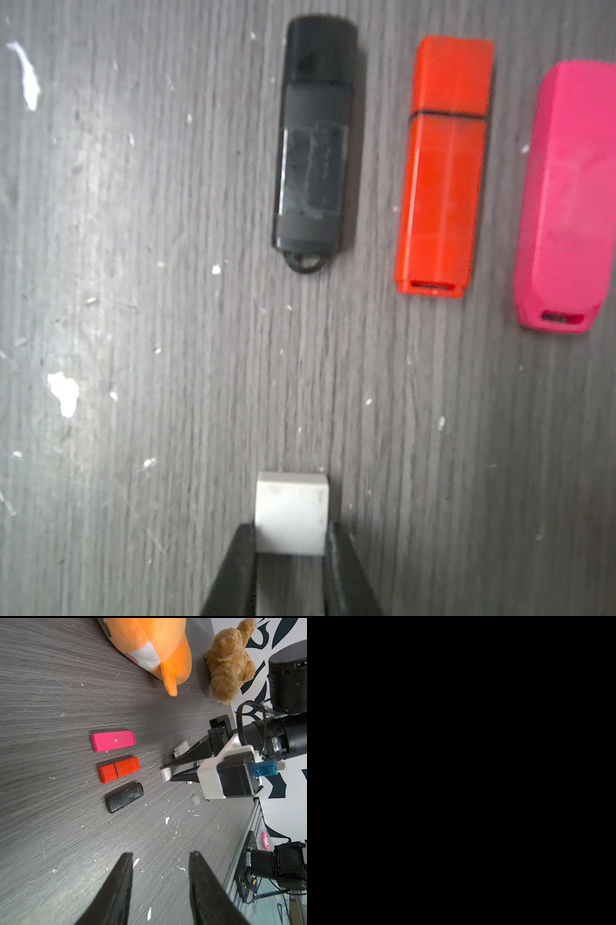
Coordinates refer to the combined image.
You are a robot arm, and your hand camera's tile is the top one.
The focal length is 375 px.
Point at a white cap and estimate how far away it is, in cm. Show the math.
Pixel: (290, 513)
Endpoints: (254, 513), (328, 515)
Span in the image = √((328 − 254)² + (515 − 513)²) = 74 px
True span ≈ 1.8 cm
Depth = focal length × true span ÷ span in the image = 375 × 1.8 ÷ 74 = 9.1 cm
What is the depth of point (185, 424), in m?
0.096
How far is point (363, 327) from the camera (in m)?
0.095
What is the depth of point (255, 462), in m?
0.096
